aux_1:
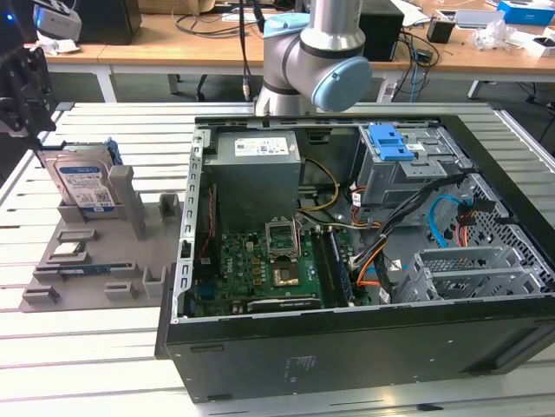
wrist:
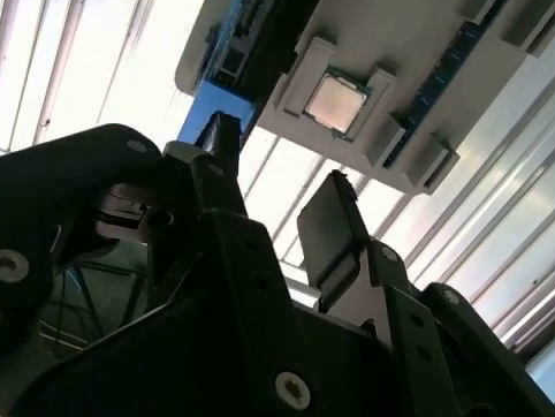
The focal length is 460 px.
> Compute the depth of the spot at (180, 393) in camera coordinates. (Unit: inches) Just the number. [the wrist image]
2.5
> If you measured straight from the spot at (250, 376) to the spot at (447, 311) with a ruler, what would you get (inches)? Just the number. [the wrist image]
2.7
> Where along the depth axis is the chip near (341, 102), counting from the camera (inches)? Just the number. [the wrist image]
12.3
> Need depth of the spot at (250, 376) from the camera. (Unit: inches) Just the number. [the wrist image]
2.5
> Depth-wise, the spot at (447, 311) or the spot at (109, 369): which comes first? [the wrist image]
spot at (109, 369)
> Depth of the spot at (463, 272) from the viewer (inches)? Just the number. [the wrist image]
16.6
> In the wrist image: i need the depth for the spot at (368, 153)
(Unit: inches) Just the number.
13.3
